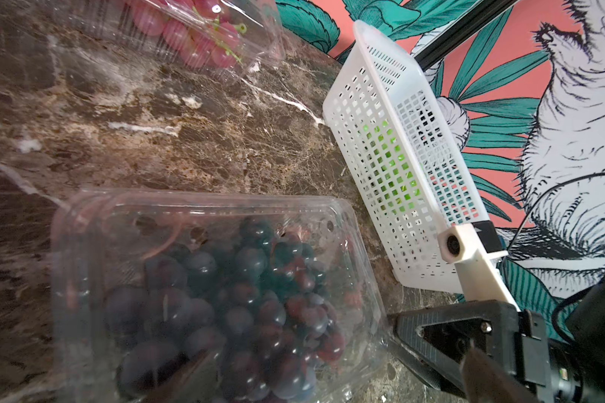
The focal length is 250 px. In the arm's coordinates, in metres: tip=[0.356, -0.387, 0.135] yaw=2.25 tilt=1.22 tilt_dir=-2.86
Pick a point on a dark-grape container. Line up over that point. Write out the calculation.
Dark-grape container: pixel (78, 274)
Spot straight below the gripper: (204, 376)
Gap right in the picture ≈ -0.079 m
Gap up in the picture ≈ 0.041 m
Picture right, in the arm's axes = (cos(yaw), sin(yaw)) = (cos(2.25), sin(2.25)) = (-0.628, 0.778)
Picture up, in the arm's axes = (-sin(yaw), cos(yaw)) = (-0.778, -0.628)
Move = gap right · picture right + gap up · picture up = -0.079 · (-0.628, 0.778) + 0.041 · (-0.778, -0.628) = (0.018, -0.087) m
Goal = tip + move = (0.356, -0.387) + (0.018, -0.087) = (0.374, -0.474) m
Distance to move = √(0.018² + (-0.087)²) = 0.089 m
Lined up before the move (within 0.02 m)? 0.089 ≥ 0.02, so no
